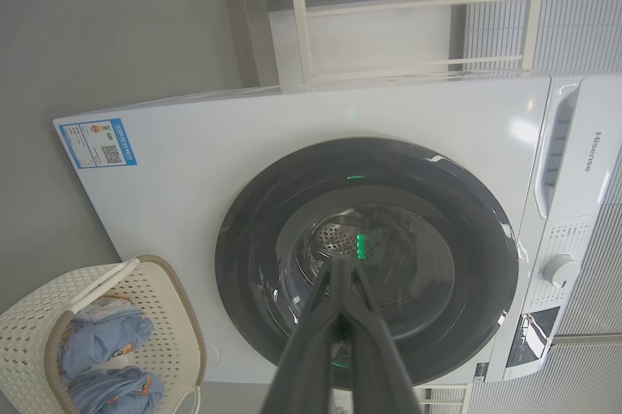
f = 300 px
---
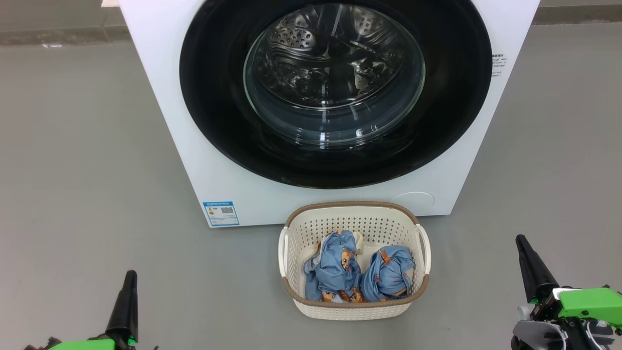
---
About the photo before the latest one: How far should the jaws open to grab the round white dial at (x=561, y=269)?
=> about 5.3 centimetres
